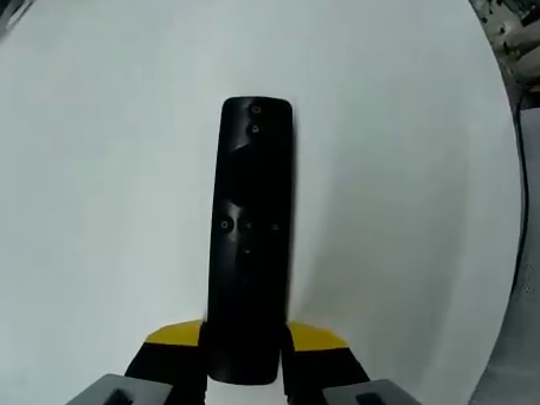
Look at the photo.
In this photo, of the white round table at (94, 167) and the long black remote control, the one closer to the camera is the long black remote control.
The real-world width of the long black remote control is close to 0.036 m.
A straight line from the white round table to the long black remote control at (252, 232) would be 0.111 m long.
